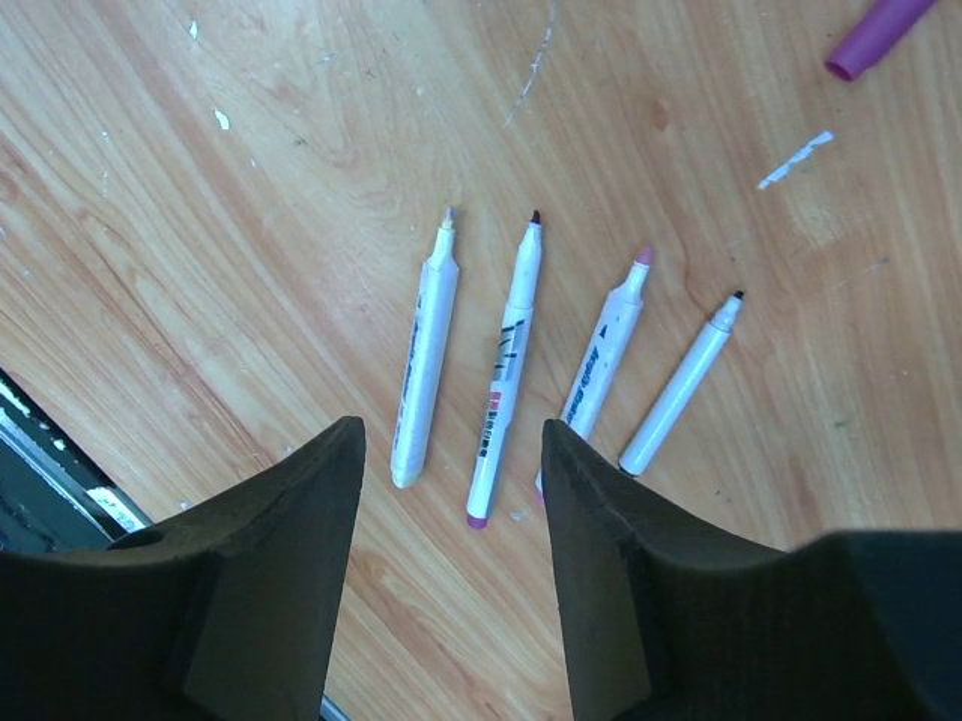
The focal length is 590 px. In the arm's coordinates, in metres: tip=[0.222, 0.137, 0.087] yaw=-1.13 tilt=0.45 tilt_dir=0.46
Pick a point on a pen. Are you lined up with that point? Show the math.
Pen: at (516, 323)
Spot straight below the gripper: (461, 328)
Gap right in the picture ≈ 0.020 m
Gap up in the picture ≈ 0.005 m
Picture right, in the arm's axes = (cos(yaw), sin(yaw)) = (cos(-1.13), sin(-1.13)) = (0.427, -0.904)
Picture up, in the arm's axes = (-sin(yaw), cos(yaw)) = (0.904, 0.427)
Move = gap right · picture right + gap up · picture up = 0.020 · (0.427, -0.904) + 0.005 · (0.904, 0.427) = (0.013, -0.016) m
Target = tip + move = (0.222, 0.137) + (0.013, -0.016) = (0.235, 0.121) m
Distance to move = √(0.013² + (-0.016)²) = 0.021 m
Lined up (within 0.02 m)? 0.021 ≥ 0.02, so no
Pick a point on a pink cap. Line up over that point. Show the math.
Pink cap: at (874, 38)
Spot straight below the gripper: (461, 328)
Gap right in the picture ≈ 0.120 m
Gap up in the picture ≈ 0.095 m
Picture right, in the arm's axes = (cos(yaw), sin(yaw)) = (cos(-1.13), sin(-1.13)) = (0.427, -0.904)
Picture up, in the arm's axes = (-sin(yaw), cos(yaw)) = (0.904, 0.427)
Move = gap right · picture right + gap up · picture up = 0.120 · (0.427, -0.904) + 0.095 · (0.904, 0.427) = (0.137, -0.068) m
Target = tip + move = (0.222, 0.137) + (0.137, -0.068) = (0.359, 0.069) m
Distance to move = √(0.137² + (-0.068)²) = 0.153 m
Lined up to begin with (within 0.02 m)? 0.153 ≥ 0.02, so no
